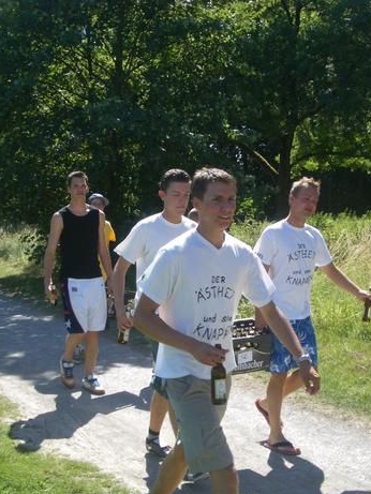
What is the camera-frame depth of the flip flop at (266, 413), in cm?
485.0
